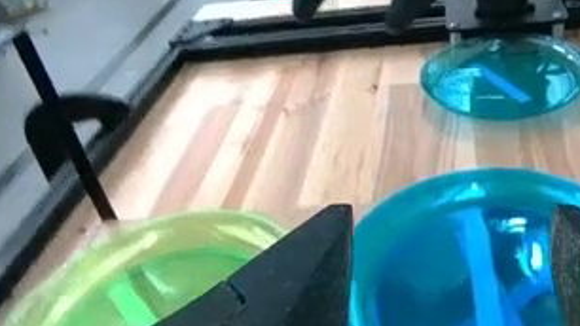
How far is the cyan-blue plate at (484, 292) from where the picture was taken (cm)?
30.1 centimeters
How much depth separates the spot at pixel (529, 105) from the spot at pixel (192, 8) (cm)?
278.1 centimeters
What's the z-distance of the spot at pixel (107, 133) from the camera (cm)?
59.7 centimeters
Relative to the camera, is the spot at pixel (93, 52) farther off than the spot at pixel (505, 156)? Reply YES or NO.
YES
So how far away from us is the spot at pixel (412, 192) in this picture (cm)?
35.6 centimeters
